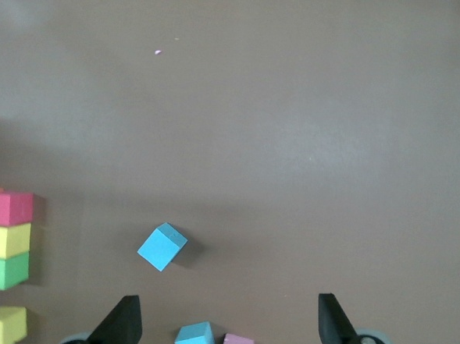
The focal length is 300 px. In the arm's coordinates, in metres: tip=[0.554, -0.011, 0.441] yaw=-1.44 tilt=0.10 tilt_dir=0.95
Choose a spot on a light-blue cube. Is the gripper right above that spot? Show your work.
Light-blue cube: at (165, 241)
Where the gripper would land: (258, 206)
Gap right in the image ≈ -0.171 m
Gap up in the image ≈ -0.056 m
Image right, in the arm's axes = (cos(yaw), sin(yaw)) = (cos(-1.44), sin(-1.44)) = (0.130, -0.991)
Image up, in the arm's axes = (-sin(yaw), cos(yaw)) = (0.991, 0.130)
Move = gap right × image right + gap up × image up = -0.171 × (0.130, -0.991) + (-0.056) × (0.991, 0.130) = (-0.078, 0.162) m
New position = tip + move = (0.554, -0.011) + (-0.078, 0.162) = (0.476, 0.151) m
Distance to move = √((-0.078)² + 0.162²) = 0.180 m
Lined up (within 0.02 m)? 0.180 ≥ 0.02, so no
